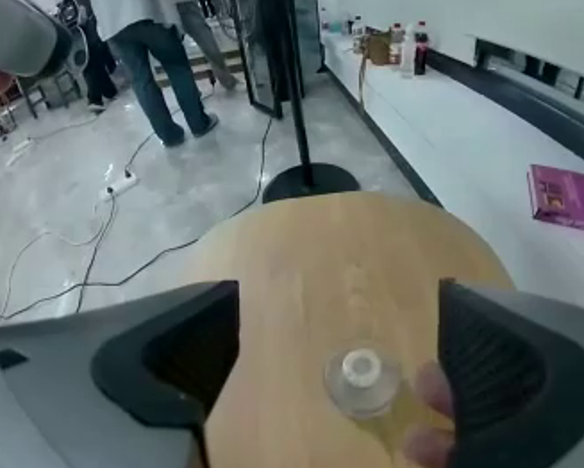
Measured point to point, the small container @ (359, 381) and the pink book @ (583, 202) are 2ft apart.
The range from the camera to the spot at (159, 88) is 5ft.
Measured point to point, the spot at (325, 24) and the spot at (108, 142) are 7ft apart.
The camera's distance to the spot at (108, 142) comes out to 6ft.
